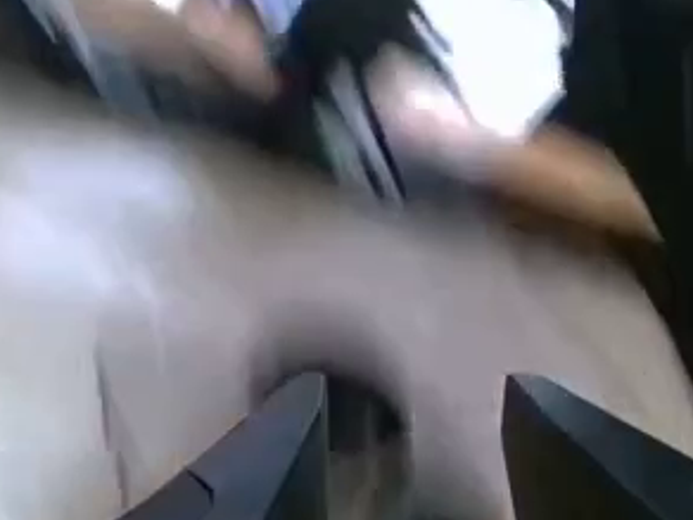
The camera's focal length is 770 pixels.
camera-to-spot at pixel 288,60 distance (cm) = 52.7
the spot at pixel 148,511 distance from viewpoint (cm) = 6.6
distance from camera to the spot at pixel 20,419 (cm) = 35.1
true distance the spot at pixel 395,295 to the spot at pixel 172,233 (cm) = 15.8
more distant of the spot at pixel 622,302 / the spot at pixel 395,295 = spot at pixel 622,302
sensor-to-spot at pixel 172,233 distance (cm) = 46.4
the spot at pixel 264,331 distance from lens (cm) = 45.3
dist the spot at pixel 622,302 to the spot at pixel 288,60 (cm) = 36.0
